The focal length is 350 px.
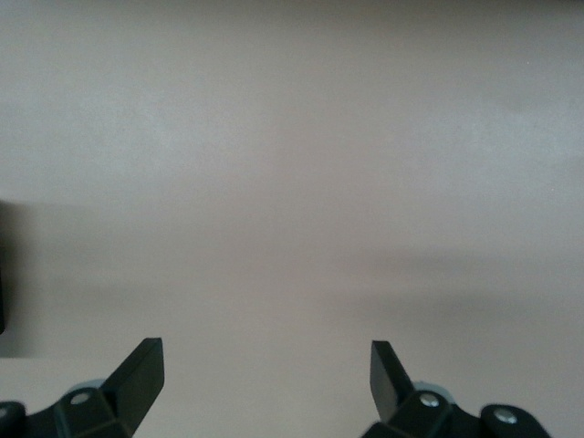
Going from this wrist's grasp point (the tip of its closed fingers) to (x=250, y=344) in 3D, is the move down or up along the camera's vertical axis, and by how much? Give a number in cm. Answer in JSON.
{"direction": "down", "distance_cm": 13.8}

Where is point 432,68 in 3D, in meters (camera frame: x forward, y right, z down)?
(0.515, 0.202, -0.223)

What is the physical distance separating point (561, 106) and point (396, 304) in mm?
384

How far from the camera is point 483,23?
508 millimetres

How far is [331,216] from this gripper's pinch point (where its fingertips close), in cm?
38.8

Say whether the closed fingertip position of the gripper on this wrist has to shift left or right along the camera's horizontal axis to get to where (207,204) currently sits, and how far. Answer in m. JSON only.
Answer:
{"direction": "left", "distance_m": 0.122}

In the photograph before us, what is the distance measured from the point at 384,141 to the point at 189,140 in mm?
293

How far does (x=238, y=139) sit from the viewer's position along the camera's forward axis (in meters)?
0.530

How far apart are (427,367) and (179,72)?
0.597 m

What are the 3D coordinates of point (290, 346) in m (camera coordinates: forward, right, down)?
(0.562, -0.006, 0.201)

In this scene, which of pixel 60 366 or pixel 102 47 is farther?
pixel 60 366

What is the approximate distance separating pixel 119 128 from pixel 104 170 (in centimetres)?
6.8

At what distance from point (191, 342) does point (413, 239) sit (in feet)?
1.270

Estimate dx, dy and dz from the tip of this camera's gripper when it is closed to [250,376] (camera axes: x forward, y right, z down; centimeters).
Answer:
(40.5, -6.0, 19.2)

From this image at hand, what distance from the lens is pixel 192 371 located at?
0.569 metres

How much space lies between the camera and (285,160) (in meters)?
0.532

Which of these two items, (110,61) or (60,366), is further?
(60,366)

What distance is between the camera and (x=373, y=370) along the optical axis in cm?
13.9

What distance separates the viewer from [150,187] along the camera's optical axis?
53.9 cm

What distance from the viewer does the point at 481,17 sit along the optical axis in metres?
0.507

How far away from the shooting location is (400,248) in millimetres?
544

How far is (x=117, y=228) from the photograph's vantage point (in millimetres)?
546

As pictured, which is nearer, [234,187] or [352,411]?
[234,187]

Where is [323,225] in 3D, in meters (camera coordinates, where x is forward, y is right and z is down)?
(0.542, 0.045, 0.008)

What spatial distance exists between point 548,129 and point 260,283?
1.619 ft
